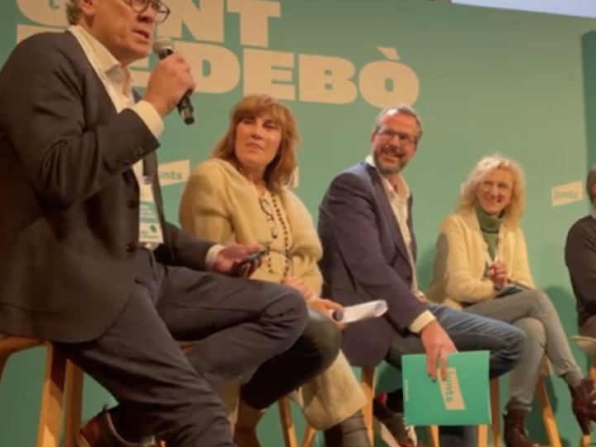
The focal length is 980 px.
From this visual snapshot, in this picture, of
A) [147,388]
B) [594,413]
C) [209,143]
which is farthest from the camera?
[209,143]

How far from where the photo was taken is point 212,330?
2115mm

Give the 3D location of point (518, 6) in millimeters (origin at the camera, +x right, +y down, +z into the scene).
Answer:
(940, -930, 4132)

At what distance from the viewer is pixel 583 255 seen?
3451 millimetres

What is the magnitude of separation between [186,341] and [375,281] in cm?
91

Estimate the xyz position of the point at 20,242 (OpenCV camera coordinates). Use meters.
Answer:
(-0.49, 0.03, 1.76)

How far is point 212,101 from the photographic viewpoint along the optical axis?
3.64m

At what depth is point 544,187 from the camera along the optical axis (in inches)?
155

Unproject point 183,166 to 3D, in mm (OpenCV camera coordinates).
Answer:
(-412, -207, 3575)

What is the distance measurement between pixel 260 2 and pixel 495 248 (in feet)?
4.26

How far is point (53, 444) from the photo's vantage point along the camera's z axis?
1.96 metres

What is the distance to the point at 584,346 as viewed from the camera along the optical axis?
3.33 metres

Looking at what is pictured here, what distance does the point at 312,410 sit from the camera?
2.45 m

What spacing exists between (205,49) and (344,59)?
545 mm

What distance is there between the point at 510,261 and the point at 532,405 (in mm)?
666

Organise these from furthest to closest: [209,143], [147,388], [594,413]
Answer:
[209,143], [594,413], [147,388]

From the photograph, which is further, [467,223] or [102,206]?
[467,223]

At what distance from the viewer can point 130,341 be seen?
1.76m

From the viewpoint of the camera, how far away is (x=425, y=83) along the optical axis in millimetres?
3886

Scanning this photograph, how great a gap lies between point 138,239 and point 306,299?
662mm

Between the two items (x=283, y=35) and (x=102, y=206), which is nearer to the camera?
(x=102, y=206)

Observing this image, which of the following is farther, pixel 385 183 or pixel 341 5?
pixel 341 5

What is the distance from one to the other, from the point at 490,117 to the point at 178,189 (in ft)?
4.26
